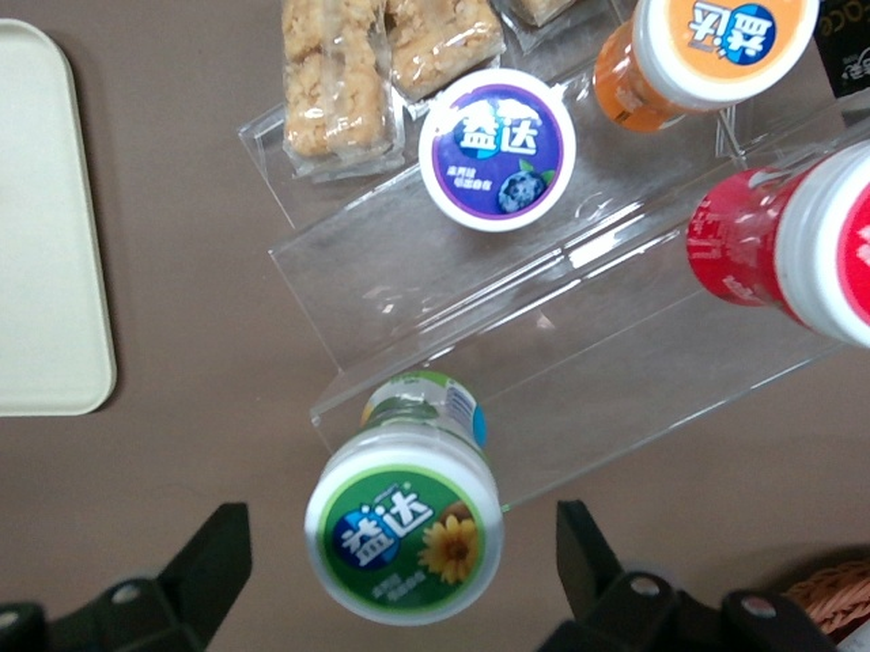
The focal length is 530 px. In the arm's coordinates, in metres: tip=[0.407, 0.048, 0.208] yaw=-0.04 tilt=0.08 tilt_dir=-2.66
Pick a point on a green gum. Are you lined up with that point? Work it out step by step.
Green gum: at (404, 523)
Going straight down, the gripper lands at: (408, 506)
Gap right in the image ≈ 0.001 m
Gap up in the image ≈ 0.004 m
Image right, in the arm's axes = (cos(yaw), sin(yaw)) = (cos(-0.04), sin(-0.04)) = (0.999, -0.040)
Image up, in the arm's axes = (-sin(yaw), cos(yaw)) = (0.040, 0.999)
Move = gap right × image right + gap up × image up = 0.001 × (0.999, -0.040) + 0.004 × (0.040, 0.999) = (0.001, 0.004) m
Target = tip + move = (0.407, 0.048) + (0.001, 0.004) = (0.408, 0.052) m
Distance to move = √(0.001² + 0.004²) = 0.004 m
Lined up (within 0.02 m)? 0.004 < 0.02, so yes
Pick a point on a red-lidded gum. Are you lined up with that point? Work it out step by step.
Red-lidded gum: at (802, 245)
Going straight down, the gripper lands at: (408, 506)
Gap right in the image ≈ 0.101 m
Gap up in the image ≈ 0.075 m
Image right, in the arm's axes = (cos(yaw), sin(yaw)) = (cos(-0.04), sin(-0.04)) = (0.999, -0.040)
Image up, in the arm's axes = (-sin(yaw), cos(yaw)) = (0.040, 0.999)
Move = gap right × image right + gap up × image up = 0.101 × (0.999, -0.040) + 0.075 × (0.040, 0.999) = (0.104, 0.071) m
Target = tip + move = (0.407, 0.048) + (0.104, 0.071) = (0.511, 0.119) m
Distance to move = √(0.104² + 0.071²) = 0.126 m
Lined up (within 0.02 m)? 0.126 ≥ 0.02, so no
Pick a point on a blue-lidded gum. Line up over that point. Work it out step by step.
Blue-lidded gum: at (498, 147)
Going straight down, the gripper lands at: (408, 506)
Gap right in the image ≈ 0.029 m
Gap up in the image ≈ 0.109 m
Image right, in the arm's axes = (cos(yaw), sin(yaw)) = (cos(-0.04), sin(-0.04)) = (0.999, -0.040)
Image up, in the arm's axes = (-sin(yaw), cos(yaw)) = (0.040, 0.999)
Move = gap right × image right + gap up × image up = 0.029 × (0.999, -0.040) + 0.109 × (0.040, 0.999) = (0.033, 0.108) m
Target = tip + move = (0.407, 0.048) + (0.033, 0.108) = (0.440, 0.156) m
Distance to move = √(0.033² + 0.108²) = 0.113 m
Lined up before moving (within 0.02 m)? 0.113 ≥ 0.02, so no
